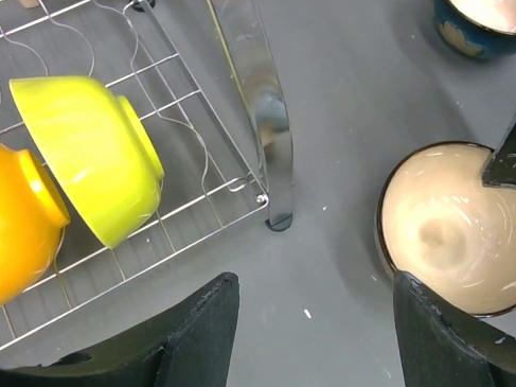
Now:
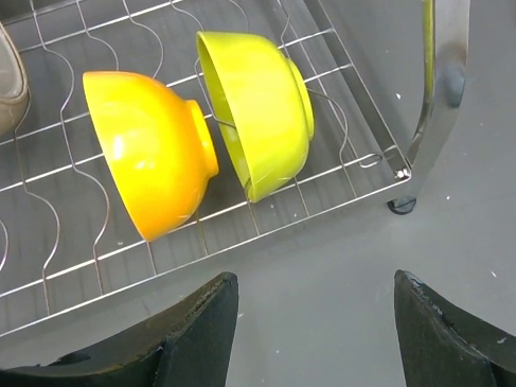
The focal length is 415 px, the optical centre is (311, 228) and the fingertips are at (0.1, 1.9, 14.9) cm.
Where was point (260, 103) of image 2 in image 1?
[83, 153]
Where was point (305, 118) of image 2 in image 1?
[147, 157]
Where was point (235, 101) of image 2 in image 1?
[52, 155]
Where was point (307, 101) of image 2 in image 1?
[146, 139]
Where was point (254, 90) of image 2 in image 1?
[75, 140]
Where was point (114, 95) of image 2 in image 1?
out of view
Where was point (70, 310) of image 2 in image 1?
out of view
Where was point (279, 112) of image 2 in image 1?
[109, 159]
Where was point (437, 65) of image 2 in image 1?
[248, 99]
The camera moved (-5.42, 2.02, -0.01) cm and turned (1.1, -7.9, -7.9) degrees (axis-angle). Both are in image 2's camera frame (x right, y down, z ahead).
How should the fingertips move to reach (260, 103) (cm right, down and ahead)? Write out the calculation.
Same point in image 1: (83, 153)
Lens distortion: small
With the camera's turn undone = (83, 153) rotated by (-1.1, 7.9, 7.9) degrees = (164, 141)
Parallax in x = 164 - 260 = -96 px
Pixels from centre = 164 - 311 = -147 px
Depth = (focal length * move right - pixels from centre * move ahead) / parallax = (415 * (-5.42) - (-147) * (-0.01)) / (-96) = (-2249.3 - 1.47) / (-96) = -2250.77 / (-96) = 23.4 cm
Right of the camera = (x - centre x) * depth / focal length = (260 - 311) * 23.4 / 415 = -2.9 cm
Down from the camera = (y - centre y) * depth / focal length = (103 - 228) * 23.4 / 415 = -7.0 cm
Offset = (right, down, depth) - fingertips = (-2.9, -7.0, 23.4) - (0.1, 1.9, 14.9) = (-3.0, -8.9, 8.5) cm
Would closing now pinch that exact spot? no
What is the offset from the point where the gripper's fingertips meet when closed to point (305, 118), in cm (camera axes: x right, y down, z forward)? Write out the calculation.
Same point in image 1: (147, 157)
Lens distortion: small
With the camera's turn undone = (147, 157) rotated by (-1.1, 7.9, 7.9) degrees = (220, 151)
Parallax in x = 220 - 305 = -85 px
Pixels from centre = 220 - 311 = -91 px
Depth = (focal length * move right - pixels from centre * move ahead) / parallax = (415 * (-5.42) - (-91) * (-0.01)) / (-85) = (-2249.3 - 0.91) / (-85) = -2250.21 / (-85) = 26.5 cm
Right of the camera = (x - centre x) * depth / focal length = (305 - 311) * 26.5 / 415 = -0.4 cm
Down from the camera = (y - centre y) * depth / focal length = (118 - 228) * 26.5 / 415 = -7.0 cm
Offset = (right, down, depth) - fingertips = (-0.4, -7.0, 26.5) - (0.1, 1.9, 14.9) = (-0.5, -8.9, 11.6) cm
Would closing now pinch that exact spot? no
